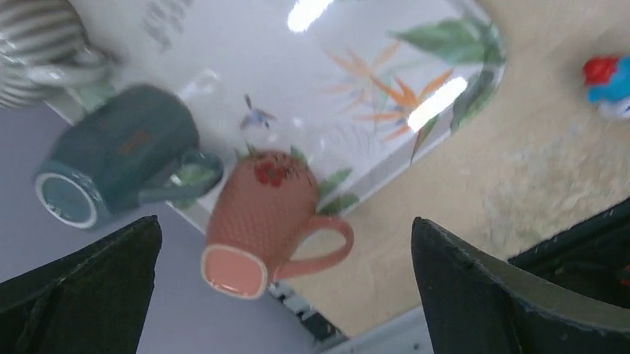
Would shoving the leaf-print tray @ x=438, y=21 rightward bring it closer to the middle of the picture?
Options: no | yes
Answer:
no
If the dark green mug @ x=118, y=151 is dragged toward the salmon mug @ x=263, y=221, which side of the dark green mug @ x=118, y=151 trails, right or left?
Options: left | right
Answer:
left
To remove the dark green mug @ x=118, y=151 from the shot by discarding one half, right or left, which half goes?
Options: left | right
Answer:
left
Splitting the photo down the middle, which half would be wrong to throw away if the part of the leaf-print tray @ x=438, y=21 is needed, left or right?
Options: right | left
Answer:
right
